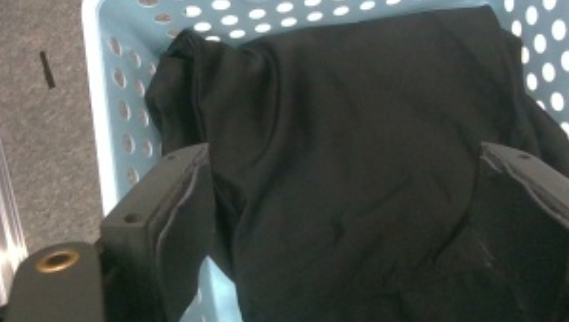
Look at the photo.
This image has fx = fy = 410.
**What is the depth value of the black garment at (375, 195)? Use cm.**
About 22cm.

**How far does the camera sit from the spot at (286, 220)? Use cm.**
About 22cm.

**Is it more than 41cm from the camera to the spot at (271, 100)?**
No.

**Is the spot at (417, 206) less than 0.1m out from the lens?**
No.

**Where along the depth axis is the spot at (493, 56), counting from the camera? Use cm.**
About 22cm.

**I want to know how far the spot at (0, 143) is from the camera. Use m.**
About 0.97m.

